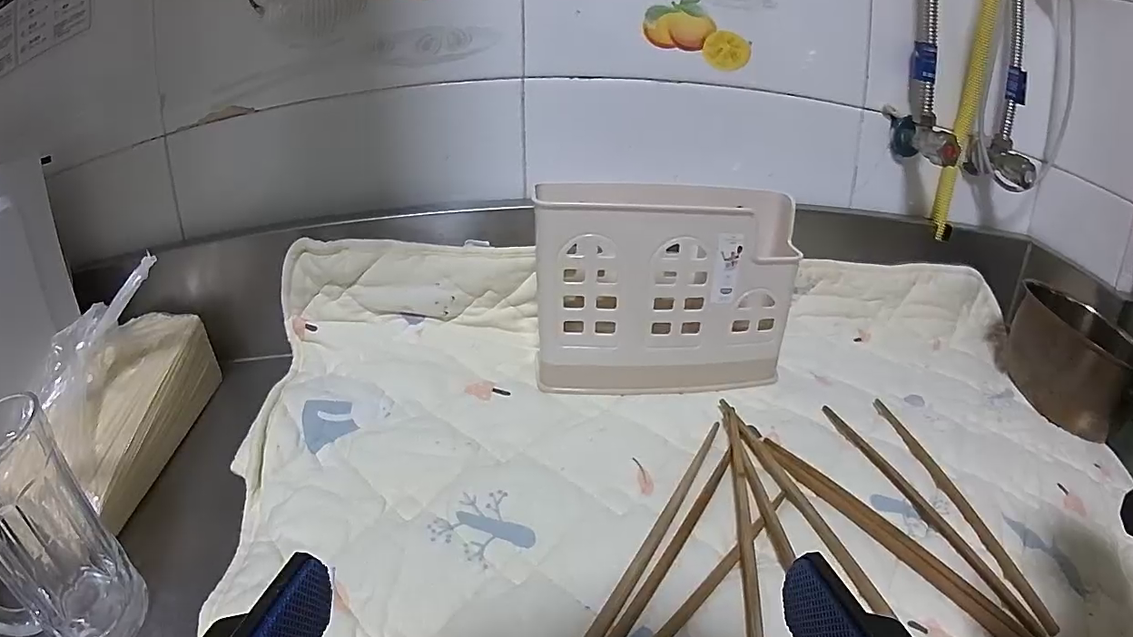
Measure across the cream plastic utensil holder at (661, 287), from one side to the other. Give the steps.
Actual size ~ 15.4 cm
Edge pixels: (667, 186), (667, 391)
Size in pixels = 391 - 186 = 205 px
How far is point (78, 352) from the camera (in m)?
0.29
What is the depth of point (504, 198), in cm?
46.0
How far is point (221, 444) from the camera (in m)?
0.37
